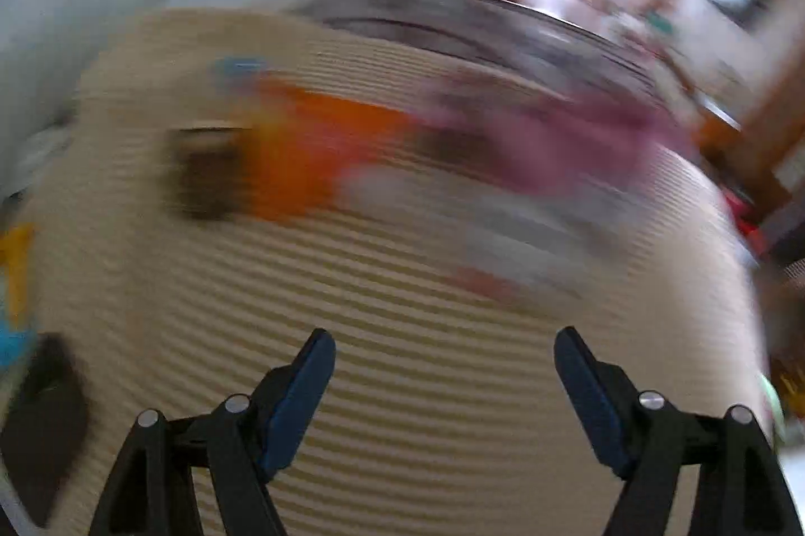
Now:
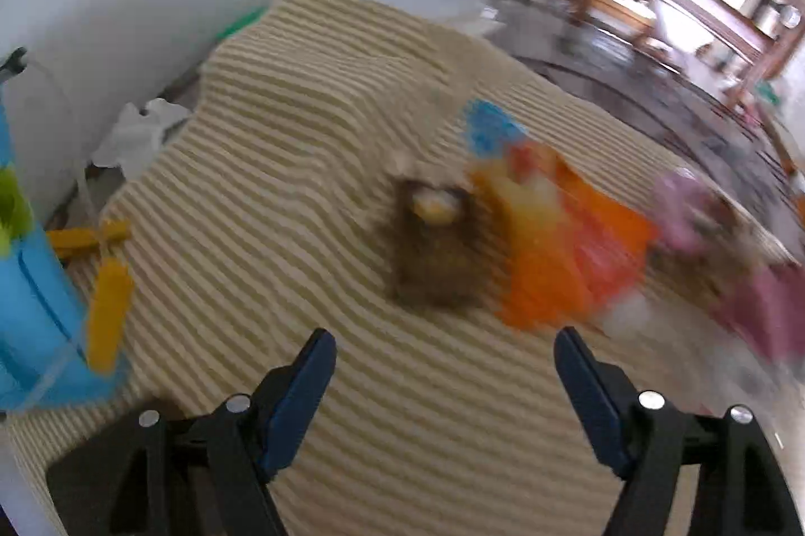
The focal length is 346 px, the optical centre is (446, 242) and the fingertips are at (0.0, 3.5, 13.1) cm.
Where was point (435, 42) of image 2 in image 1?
[236, 25]
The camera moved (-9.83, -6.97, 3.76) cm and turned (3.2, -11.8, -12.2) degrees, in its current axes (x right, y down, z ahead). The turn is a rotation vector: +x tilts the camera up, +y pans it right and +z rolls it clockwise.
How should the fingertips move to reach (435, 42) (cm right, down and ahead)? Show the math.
Match in image 1: (236, 25)
Lens distortion: too large to triangulate
Estimated depth ~ 27.3 cm
Right of the camera ~ -1.0 cm
Down from the camera ~ -17.9 cm
Offset = (right, down, depth) - fingertips = (-1.0, -17.9, 27.3) - (0.0, 3.5, 13.1) = (-1.0, -21.4, 14.2) cm
Would the fingertips close on that exact spot? no
